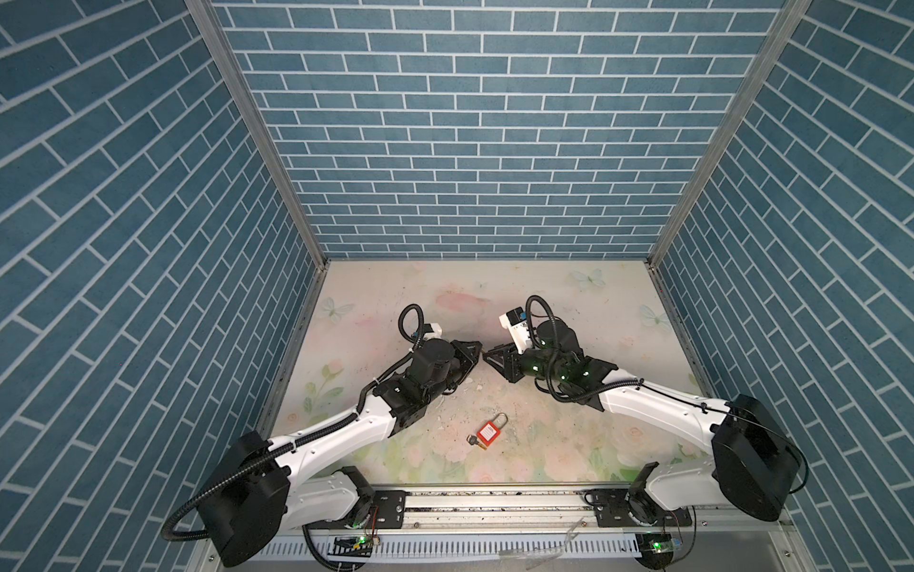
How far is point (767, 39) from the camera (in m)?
0.76
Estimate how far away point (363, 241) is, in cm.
121.6
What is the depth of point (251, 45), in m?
0.77
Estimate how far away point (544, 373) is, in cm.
69.2
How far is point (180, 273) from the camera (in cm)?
66.8
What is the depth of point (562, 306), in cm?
111.6
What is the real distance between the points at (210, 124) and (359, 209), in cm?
42.2
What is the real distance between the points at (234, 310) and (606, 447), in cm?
94.1
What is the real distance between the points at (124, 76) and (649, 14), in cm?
97.0
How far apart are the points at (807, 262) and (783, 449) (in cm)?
44.5
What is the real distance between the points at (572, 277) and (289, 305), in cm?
91.9
